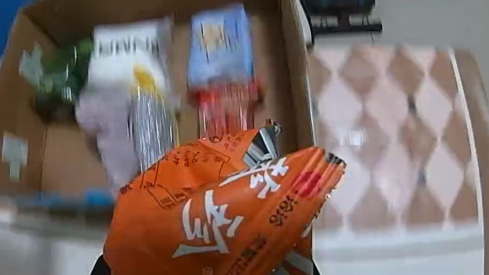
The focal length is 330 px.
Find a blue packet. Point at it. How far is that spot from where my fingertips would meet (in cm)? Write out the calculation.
Where the fingertips would meet: at (209, 229), depth ≈ 12.9 cm
Blue packet: at (219, 55), depth ≈ 33.9 cm
Ahead = object depth − fingertip depth = 33.9 − 12.9 = 21.0 cm
Right of the fingertips ≈ 1.3 cm
Down from the fingertips ≈ -12.3 cm
Distance = √(ahead² + right² + down²) = √(21.0² + 1.3² + (-12.3)²) = 24.4 cm
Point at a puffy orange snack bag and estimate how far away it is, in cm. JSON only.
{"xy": [207, 247], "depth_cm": 7.0}
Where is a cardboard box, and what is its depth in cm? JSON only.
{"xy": [34, 162], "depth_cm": 37.2}
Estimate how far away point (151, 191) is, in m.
0.082
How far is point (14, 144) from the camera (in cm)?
34.3
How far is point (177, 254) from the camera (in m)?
0.072
